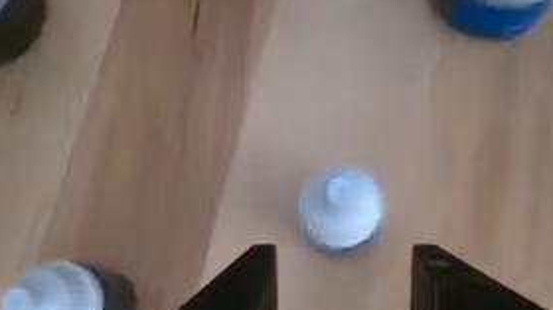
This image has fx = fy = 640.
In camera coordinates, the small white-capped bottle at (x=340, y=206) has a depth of 0.126 m.
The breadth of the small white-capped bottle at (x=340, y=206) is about 0.017 m.
